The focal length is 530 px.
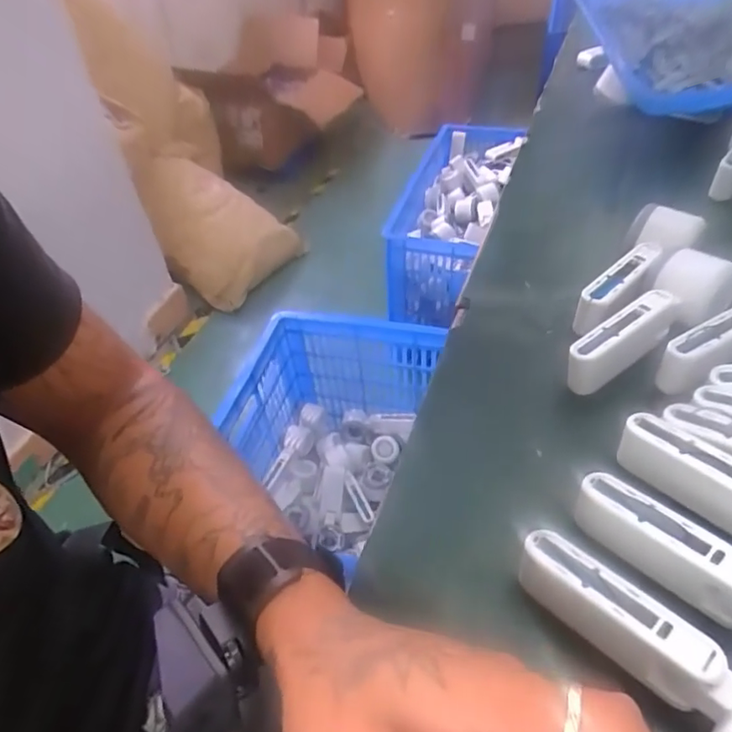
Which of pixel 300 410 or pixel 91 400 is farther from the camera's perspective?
pixel 300 410

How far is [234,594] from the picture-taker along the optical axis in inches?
9.94

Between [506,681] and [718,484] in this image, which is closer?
[506,681]

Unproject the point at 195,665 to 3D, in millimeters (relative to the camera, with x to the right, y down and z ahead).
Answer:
(-78, 137, 240)

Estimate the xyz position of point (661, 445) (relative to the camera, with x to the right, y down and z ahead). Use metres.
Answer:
(0.186, 0.050, 0.329)

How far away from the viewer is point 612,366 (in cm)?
39.3

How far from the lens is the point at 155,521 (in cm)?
30.7

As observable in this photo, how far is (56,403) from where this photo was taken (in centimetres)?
32.3

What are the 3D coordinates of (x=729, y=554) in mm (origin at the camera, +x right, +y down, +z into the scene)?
(189, 98, 269)

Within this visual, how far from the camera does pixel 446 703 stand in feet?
0.580

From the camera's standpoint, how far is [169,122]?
157.1 cm

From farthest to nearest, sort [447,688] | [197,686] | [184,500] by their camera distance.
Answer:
[184,500] > [197,686] > [447,688]

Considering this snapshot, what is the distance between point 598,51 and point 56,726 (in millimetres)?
1023

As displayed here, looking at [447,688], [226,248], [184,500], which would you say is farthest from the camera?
[226,248]

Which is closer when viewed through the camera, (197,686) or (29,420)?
(197,686)

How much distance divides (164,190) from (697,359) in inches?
59.57

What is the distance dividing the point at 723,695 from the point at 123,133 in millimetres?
1659

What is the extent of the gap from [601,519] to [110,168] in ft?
5.033

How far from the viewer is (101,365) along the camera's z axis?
336mm

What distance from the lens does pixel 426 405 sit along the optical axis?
0.429m

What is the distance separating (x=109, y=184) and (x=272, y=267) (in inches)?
18.90

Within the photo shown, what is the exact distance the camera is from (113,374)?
34.1cm

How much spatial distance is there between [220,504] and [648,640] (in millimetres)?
227
